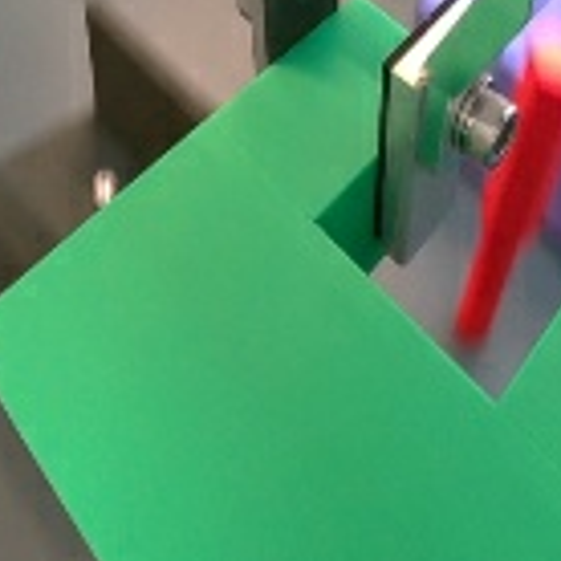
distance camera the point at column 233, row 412 About 112 mm.
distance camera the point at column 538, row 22 About 300 mm.
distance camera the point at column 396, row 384 About 110 mm.
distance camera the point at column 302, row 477 About 106 mm.
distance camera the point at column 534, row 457 About 103 mm.
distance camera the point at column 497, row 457 About 104 mm.
